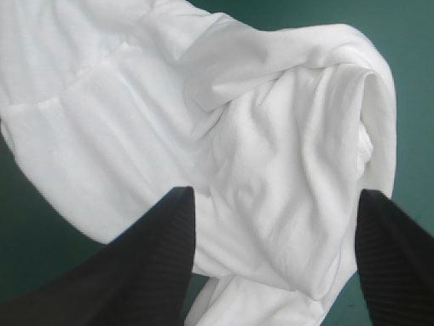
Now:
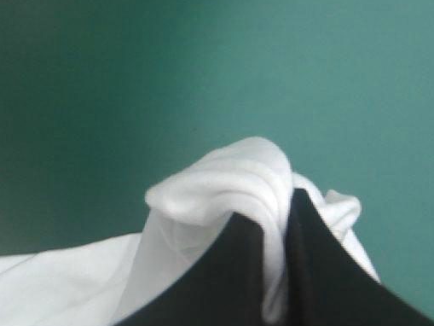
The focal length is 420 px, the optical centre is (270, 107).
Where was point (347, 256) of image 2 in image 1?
on the gripper
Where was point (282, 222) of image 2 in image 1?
moved
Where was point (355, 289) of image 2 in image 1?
on the gripper
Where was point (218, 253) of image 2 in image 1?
on the gripper
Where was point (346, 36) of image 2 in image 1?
out of view
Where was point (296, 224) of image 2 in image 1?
on the gripper
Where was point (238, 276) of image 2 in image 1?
on the gripper
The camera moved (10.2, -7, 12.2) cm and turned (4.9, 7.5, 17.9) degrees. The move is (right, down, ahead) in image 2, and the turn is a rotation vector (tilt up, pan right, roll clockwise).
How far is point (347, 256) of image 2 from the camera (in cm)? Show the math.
Match in image 1: it moves with the camera, so can't triangulate
Depth by eye ≈ 8.4 cm
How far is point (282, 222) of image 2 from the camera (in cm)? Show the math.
Match in image 1: it moved, so can't triangulate
Depth by eye ≈ 10.1 cm
